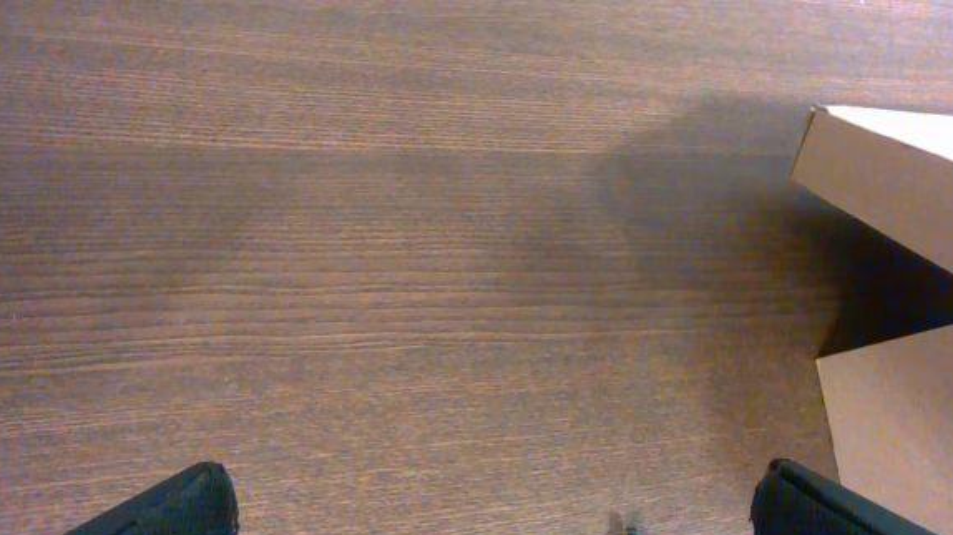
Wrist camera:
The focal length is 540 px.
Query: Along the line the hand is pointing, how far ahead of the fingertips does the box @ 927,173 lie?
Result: ~5.7 inches
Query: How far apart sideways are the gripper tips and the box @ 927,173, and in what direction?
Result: 6.7 inches right
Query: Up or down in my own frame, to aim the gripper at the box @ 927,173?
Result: up
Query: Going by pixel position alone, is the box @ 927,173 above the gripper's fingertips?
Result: yes
